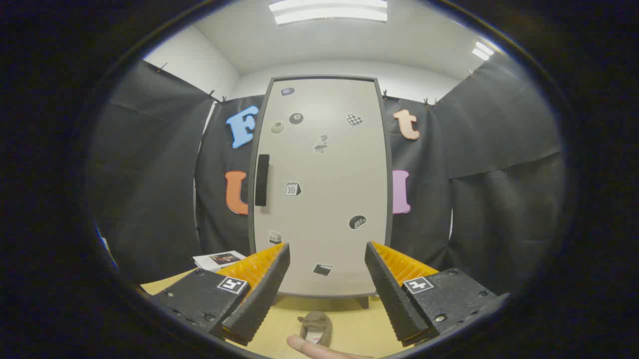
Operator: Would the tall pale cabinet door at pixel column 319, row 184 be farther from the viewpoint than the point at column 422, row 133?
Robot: no
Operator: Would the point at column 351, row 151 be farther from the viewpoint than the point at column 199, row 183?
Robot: no
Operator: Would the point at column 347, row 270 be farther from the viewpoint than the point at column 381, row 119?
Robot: no
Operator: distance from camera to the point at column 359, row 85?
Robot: 0.462 m
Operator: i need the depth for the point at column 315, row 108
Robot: 0.447 m
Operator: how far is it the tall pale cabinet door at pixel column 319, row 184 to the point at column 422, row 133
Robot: 0.985 m
